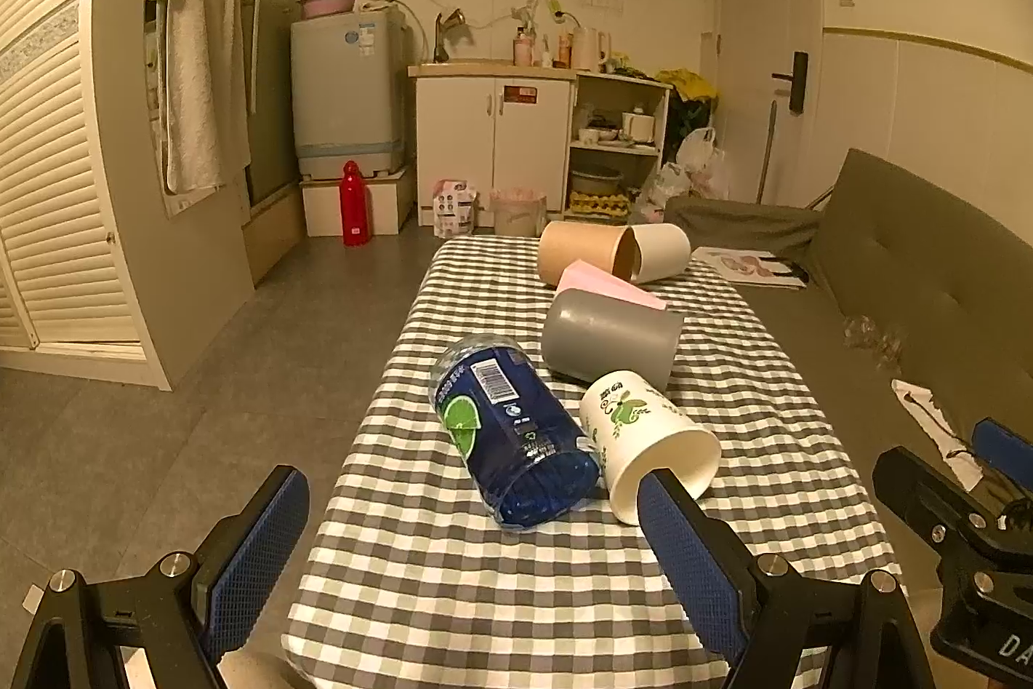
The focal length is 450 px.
what is distance between the grey cup at x=609, y=336 and the red bottle at x=355, y=205
Report lengths in cm. A rough figure will do. Leave out the unit.
Answer:
181
what is distance between the checked cloth table at x=533, y=616 and the washing machine at x=344, y=85
Report lengths in cm. A rough figure will do. Leave out the unit.
Answer:
204
what is distance between the brown cup at x=584, y=252 and the blue plastic cup at x=511, y=427
Report lengths in cm. A rough figure will do. Leave out the unit.
Answer:
27
Does a 8 centimetres opening suffice to grasp the blue plastic cup at x=511, y=427 across its width? (yes/no)
Answer:
yes
the depth at the white cup at x=664, y=252, in cm? A rough figure will do. Leave out the unit.
Answer:
49
Is it the grey cup at x=609, y=336 or the red bottle at x=355, y=205 that's farther from the camera?
Answer:
red bottle
What is the distance between the camera and the blue plastic cup at x=511, y=427, in cm? A rough figure will do. Leave out the unit.
Answer:
23
Actual length of the blue plastic cup at x=511, y=427, please. Report lengths in cm. A rough figure will do. Leave out the unit.
Answer:
12
